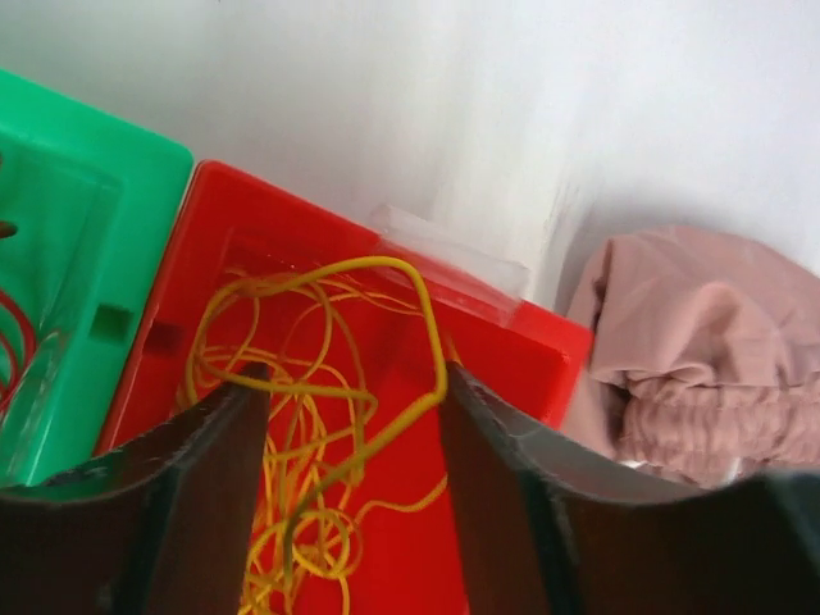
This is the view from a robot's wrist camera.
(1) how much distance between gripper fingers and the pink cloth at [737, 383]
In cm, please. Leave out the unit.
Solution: 16.0
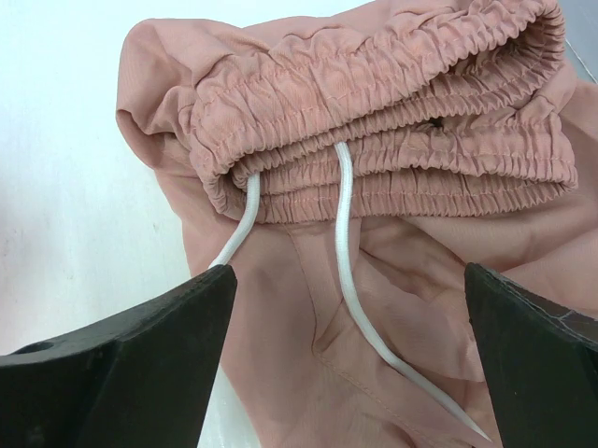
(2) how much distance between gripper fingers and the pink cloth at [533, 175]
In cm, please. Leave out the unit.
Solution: 8.5
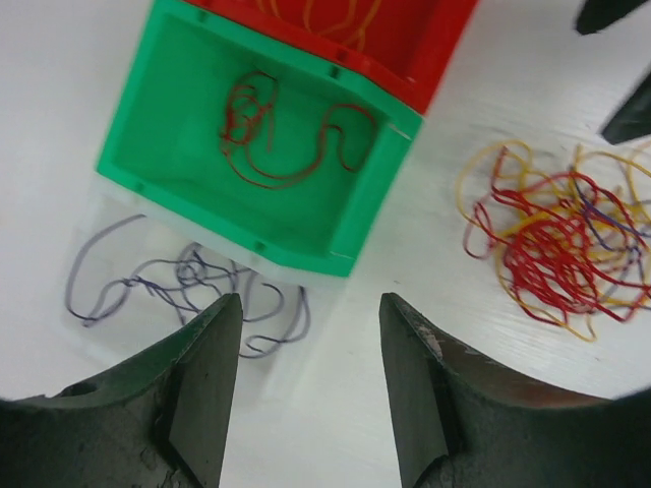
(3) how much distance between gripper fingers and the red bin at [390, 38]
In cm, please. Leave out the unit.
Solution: 23.5
